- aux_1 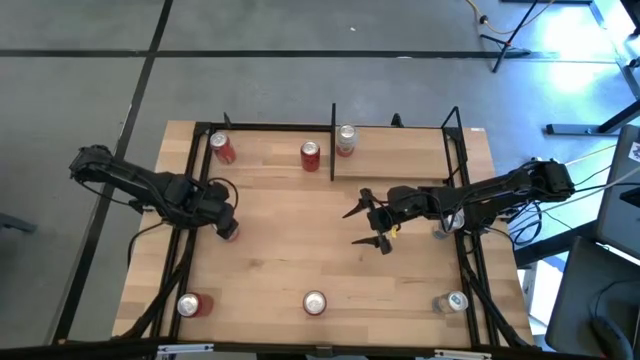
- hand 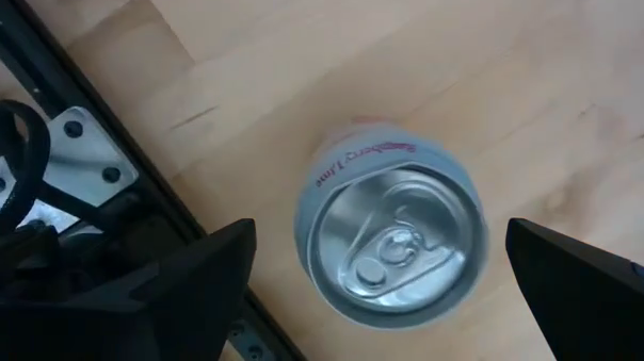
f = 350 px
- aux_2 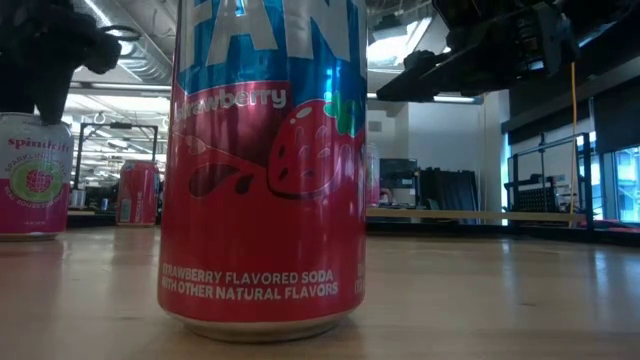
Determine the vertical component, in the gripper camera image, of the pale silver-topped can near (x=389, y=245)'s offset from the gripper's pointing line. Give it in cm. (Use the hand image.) down 0.7 cm
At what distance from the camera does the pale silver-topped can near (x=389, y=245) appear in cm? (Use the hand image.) approx. 11.5 cm
